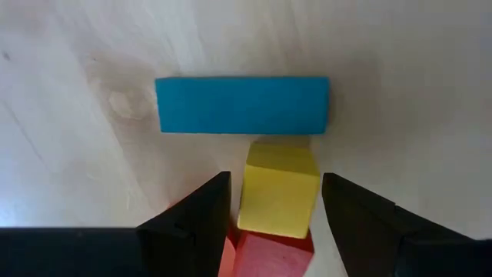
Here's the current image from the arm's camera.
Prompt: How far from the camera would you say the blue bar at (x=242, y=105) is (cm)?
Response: That's 11.3 cm.

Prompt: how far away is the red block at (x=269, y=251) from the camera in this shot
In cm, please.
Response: It's about 11.2 cm away.

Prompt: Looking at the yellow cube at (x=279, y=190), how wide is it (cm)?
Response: Somewhere near 3.0 cm.

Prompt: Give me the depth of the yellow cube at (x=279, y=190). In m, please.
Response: I'd estimate 0.103 m.

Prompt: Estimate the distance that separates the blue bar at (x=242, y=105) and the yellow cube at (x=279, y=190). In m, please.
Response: My estimate is 0.041 m.

